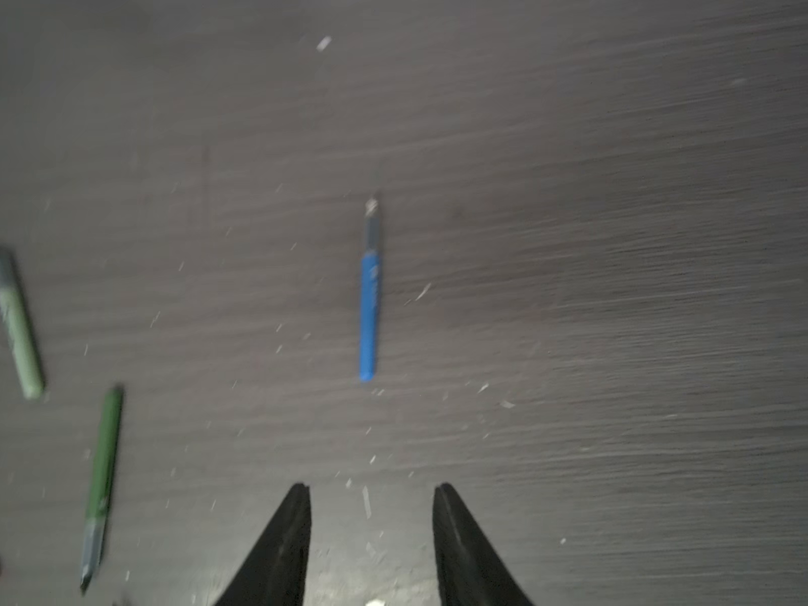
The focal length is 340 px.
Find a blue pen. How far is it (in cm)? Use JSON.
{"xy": [369, 304], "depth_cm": 23.9}
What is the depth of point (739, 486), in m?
0.204
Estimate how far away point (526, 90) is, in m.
0.260
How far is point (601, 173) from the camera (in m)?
0.244
